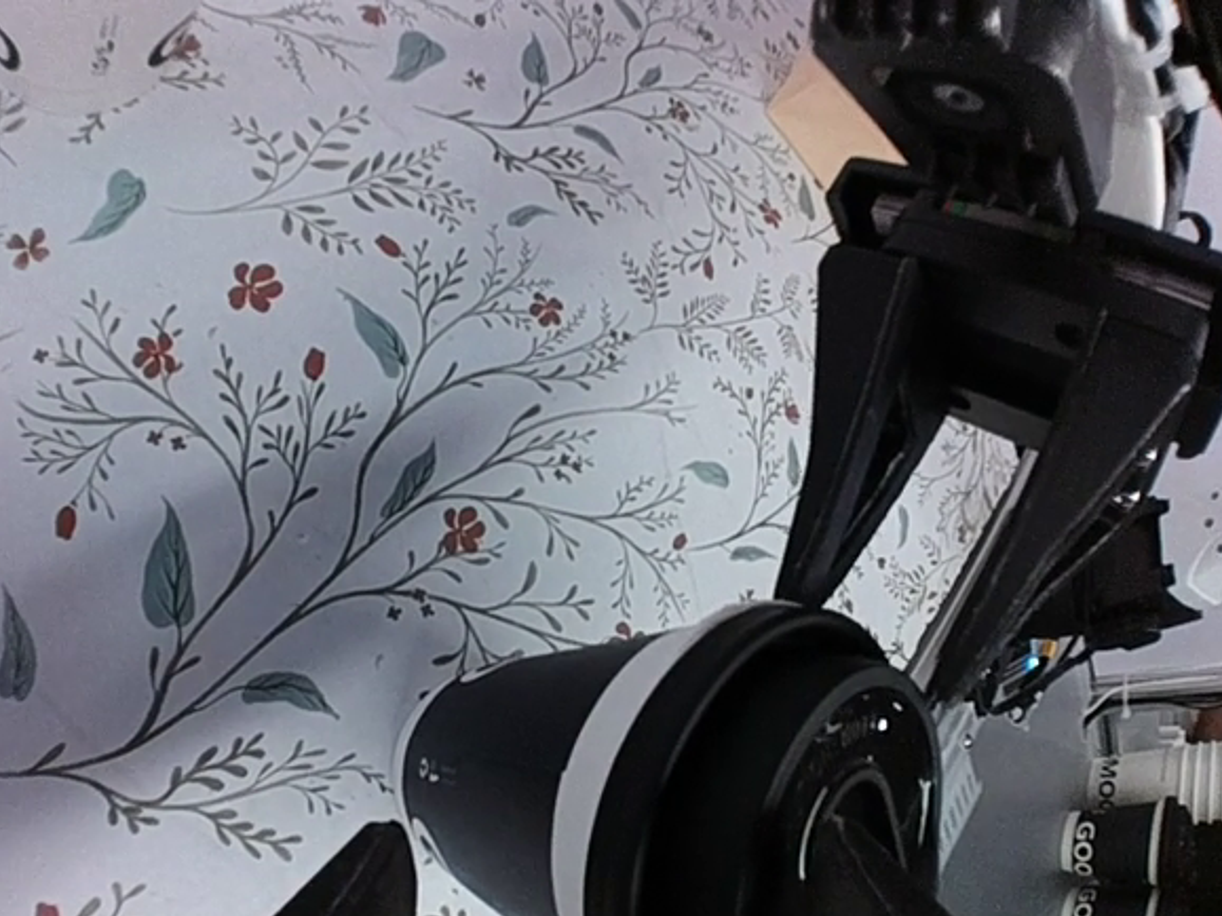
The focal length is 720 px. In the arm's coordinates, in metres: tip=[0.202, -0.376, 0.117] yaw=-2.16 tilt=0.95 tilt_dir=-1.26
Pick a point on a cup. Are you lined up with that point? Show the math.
Cup: at (490, 781)
Spot straight below the gripper: (604, 857)
Gap right in the image ≈ 0.006 m, ignoring height (the point only appears left of the landing spot because of the viewpoint)
Gap up in the image ≈ 0.006 m
Image right, in the arm's axes = (cos(yaw), sin(yaw)) = (cos(-2.16), sin(-2.16)) = (-0.556, -0.831)
Image up, in the arm's axes = (-sin(yaw), cos(yaw)) = (0.831, -0.556)
Move = gap right × image right + gap up × image up = 0.006 × (-0.556, -0.831) + 0.006 × (0.831, -0.556) = (0.002, -0.008) m
Goal = tip + move = (0.202, -0.376) + (0.002, -0.008) = (0.204, -0.384) m
Distance to move = √(0.002² + (-0.008)²) = 0.008 m
Lined up (within 0.02 m)? 0.008 < 0.02, so yes
